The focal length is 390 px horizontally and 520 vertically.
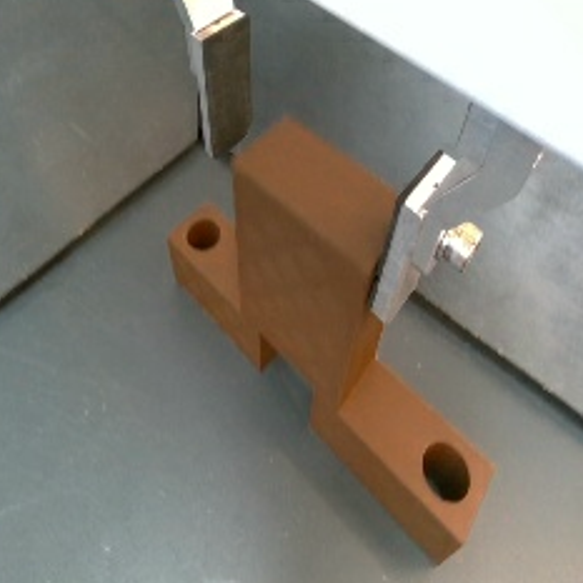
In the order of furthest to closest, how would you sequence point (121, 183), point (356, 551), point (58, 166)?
point (121, 183)
point (58, 166)
point (356, 551)

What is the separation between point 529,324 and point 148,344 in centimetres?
20.8

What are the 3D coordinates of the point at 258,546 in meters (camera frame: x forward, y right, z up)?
(0.173, -0.014, -0.084)

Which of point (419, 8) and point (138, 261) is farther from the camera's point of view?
point (138, 261)

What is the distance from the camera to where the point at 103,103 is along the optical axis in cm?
25.6

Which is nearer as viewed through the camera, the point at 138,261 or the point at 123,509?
the point at 123,509

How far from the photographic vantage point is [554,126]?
64 millimetres

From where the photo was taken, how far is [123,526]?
17.3cm

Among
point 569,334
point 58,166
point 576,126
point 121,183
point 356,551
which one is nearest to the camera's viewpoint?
point 576,126

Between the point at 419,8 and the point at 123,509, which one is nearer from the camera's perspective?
the point at 419,8

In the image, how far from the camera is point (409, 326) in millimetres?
235

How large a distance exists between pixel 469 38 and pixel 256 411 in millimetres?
165

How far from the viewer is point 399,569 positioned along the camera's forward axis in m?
0.172

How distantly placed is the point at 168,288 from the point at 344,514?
0.455 feet

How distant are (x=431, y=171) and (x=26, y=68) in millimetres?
243

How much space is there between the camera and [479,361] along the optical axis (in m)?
0.226

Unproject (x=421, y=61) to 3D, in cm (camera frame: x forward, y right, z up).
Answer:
(7.4, 2.4, 3.2)

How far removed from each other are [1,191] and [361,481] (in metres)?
0.234

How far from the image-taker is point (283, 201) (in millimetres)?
132

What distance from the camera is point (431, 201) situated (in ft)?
0.345

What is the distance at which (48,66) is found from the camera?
23.4cm

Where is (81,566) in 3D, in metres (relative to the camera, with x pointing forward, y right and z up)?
(0.164, -0.090, -0.089)
